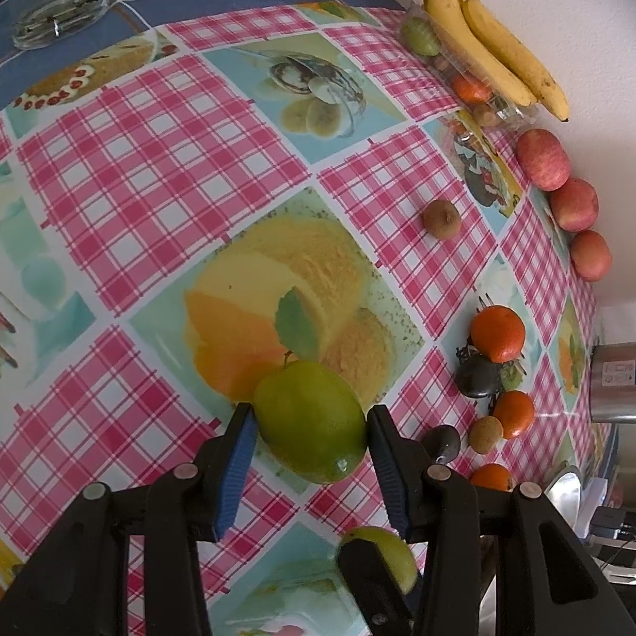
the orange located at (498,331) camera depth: 17.6 centimetres.
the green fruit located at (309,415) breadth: 3.7 centimetres.
